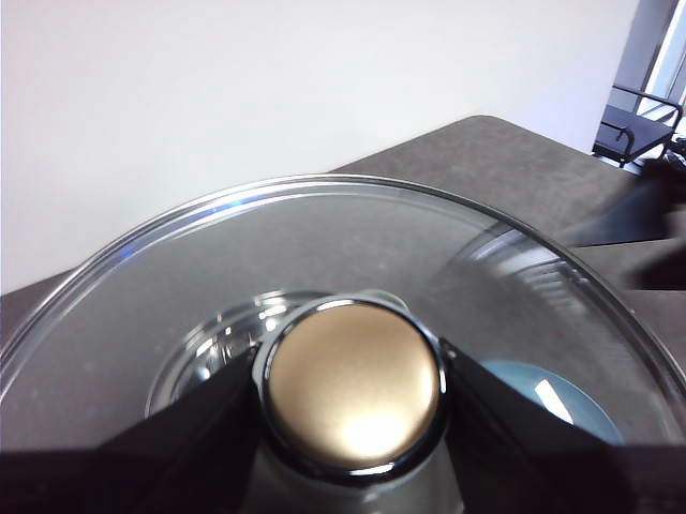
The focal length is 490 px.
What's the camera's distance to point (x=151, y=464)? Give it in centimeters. 7.2 cm.
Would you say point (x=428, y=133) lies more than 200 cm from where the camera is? No.
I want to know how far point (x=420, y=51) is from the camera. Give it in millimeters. 956 mm.
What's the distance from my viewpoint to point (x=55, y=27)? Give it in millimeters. 575 mm.
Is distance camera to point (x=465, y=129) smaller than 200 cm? Yes.
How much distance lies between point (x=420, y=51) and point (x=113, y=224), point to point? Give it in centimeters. 64.6 cm.
